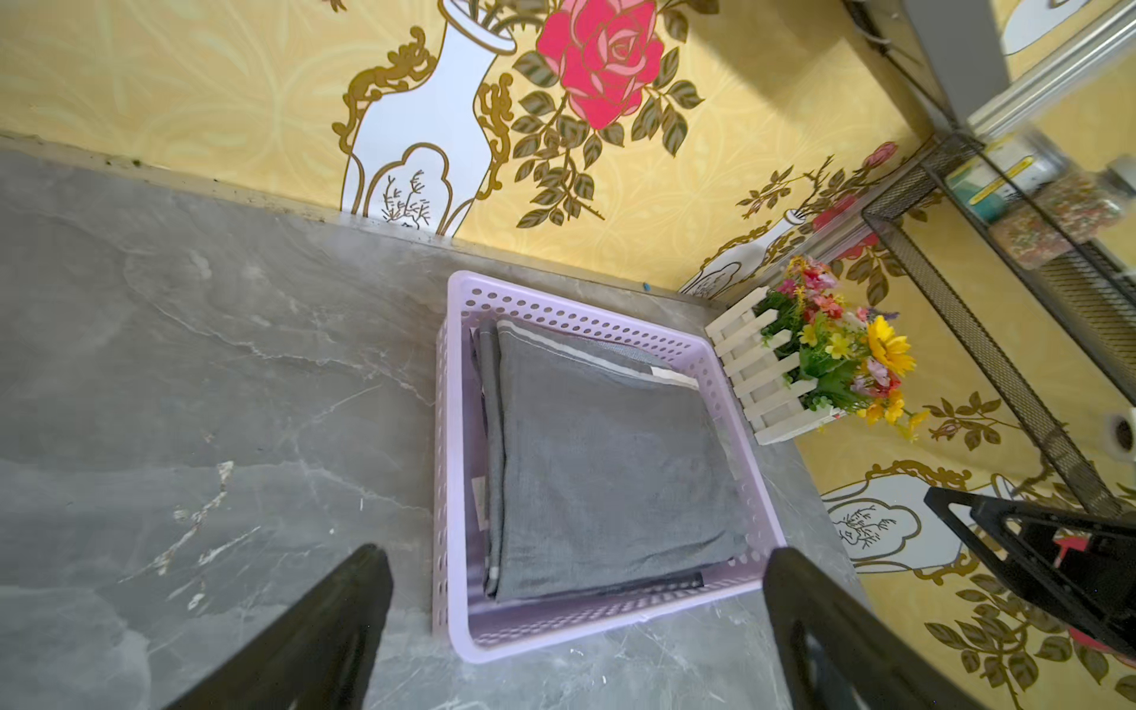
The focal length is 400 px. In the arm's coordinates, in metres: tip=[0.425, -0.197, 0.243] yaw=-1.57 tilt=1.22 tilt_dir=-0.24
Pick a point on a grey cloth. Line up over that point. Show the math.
Grey cloth: pixel (617, 506)
Spot straight below the gripper: (367, 639)
Error right in the picture ≈ 0.154 m
Error up in the picture ≈ 0.086 m
Picture right, in the arm's axes = (cos(yaw), sin(yaw)) = (cos(-1.57), sin(-1.57)) = (0.001, -1.000)
Picture up, in the arm's axes = (-sin(yaw), cos(yaw)) = (1.000, 0.001)
Move = error right × picture right + error up × picture up = 0.154 × (0.001, -1.000) + 0.086 × (1.000, 0.001) = (0.086, -0.154) m
New position = tip + move = (0.425, -0.197) + (0.086, -0.154) = (0.511, -0.351) m
Length of the move = √(0.086² + (-0.154)²) = 0.176 m
Lined up to begin with (within 0.02 m)? 0.176 ≥ 0.02, so no
